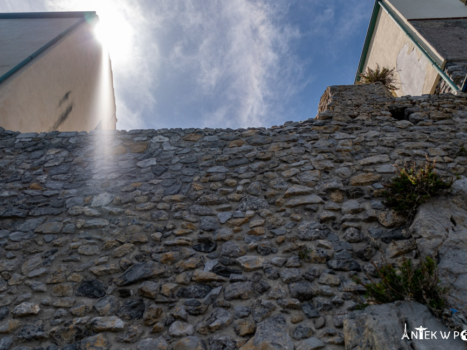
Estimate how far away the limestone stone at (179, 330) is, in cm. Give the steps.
Edges: (168, 330), (193, 326)
Physical size ~ 17.6 cm
Apparent size = sqrt((193 - 168)**2 + (330 - 326)**2) = 25 px
Focal length ~ 330 px
Depth = focal length * physical size / apparent size = 330 * 17.6 / 25 = 232.3 cm
